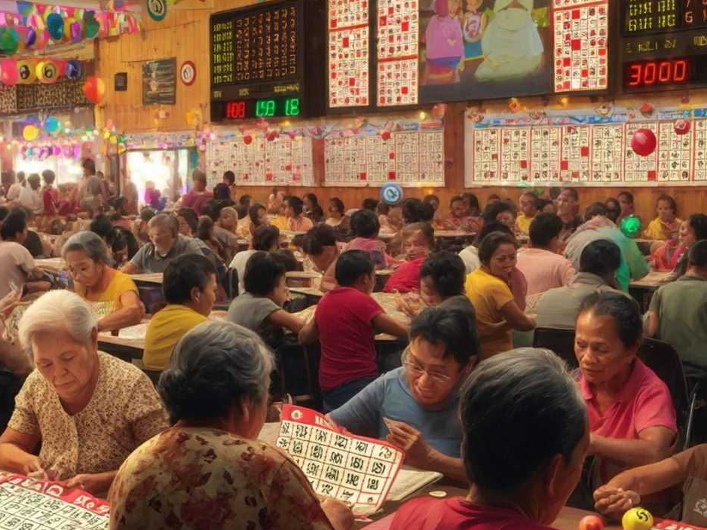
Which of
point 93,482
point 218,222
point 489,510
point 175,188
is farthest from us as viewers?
point 175,188

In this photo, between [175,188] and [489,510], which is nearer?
[489,510]

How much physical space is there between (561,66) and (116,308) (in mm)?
5942

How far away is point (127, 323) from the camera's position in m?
5.40

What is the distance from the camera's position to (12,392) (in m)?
4.57

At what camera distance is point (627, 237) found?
7.22 m

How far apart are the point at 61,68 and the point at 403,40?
7.92 meters

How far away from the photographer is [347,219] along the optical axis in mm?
9892

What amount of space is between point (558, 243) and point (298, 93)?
633 centimetres

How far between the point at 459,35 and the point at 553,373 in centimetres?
950

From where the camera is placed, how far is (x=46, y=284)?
6.74 m

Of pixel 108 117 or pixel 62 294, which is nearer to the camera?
pixel 62 294

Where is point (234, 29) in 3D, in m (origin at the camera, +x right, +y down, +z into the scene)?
(-1.56, -3.09, 13.02)

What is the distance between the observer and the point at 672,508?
2943 millimetres

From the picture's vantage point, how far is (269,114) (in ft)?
41.4

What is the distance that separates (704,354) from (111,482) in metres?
3.50

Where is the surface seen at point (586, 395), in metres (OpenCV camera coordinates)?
(0.73, 0.41, 3.17)

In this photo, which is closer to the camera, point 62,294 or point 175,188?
point 62,294

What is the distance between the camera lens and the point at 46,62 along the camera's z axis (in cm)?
1624

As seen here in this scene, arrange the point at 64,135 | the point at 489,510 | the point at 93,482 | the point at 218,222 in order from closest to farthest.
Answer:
the point at 489,510 → the point at 93,482 → the point at 218,222 → the point at 64,135

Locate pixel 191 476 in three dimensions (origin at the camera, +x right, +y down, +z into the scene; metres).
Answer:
(-0.30, 0.39, 1.79)

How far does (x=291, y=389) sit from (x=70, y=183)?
1326 cm

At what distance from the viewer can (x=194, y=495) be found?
178cm
